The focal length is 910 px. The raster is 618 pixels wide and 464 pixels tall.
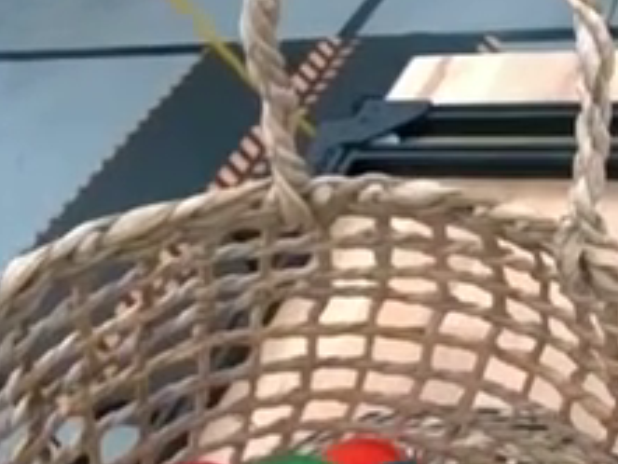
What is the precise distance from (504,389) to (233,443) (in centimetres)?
13.9

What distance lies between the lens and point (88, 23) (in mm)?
3813

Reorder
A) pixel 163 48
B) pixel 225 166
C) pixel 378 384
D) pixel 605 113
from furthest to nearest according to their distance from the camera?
pixel 163 48
pixel 225 166
pixel 378 384
pixel 605 113

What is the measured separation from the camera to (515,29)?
2672 millimetres

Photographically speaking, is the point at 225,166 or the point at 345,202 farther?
the point at 225,166

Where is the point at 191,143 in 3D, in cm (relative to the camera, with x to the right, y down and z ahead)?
(-31.5, -24.3, 276.7)

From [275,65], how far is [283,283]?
0.396 ft

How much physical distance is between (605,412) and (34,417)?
23.5cm

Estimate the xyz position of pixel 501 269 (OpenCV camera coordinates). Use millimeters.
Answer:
(81, 15, 375)

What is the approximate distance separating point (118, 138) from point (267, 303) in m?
2.653

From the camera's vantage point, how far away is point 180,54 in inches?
131.55

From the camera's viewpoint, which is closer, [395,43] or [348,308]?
[348,308]

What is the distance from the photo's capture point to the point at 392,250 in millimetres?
389

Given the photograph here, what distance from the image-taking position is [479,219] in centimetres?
34.3

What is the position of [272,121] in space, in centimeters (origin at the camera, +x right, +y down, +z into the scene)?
(-1.0, -3.7, 32.6)

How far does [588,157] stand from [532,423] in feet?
0.568

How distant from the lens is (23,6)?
417.7 cm

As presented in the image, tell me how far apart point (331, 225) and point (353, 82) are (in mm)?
2326

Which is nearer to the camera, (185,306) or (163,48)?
(185,306)

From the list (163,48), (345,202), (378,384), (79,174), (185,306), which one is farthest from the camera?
(163,48)

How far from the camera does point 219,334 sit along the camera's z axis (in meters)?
0.430

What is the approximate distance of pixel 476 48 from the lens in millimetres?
2638

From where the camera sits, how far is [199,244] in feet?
1.226
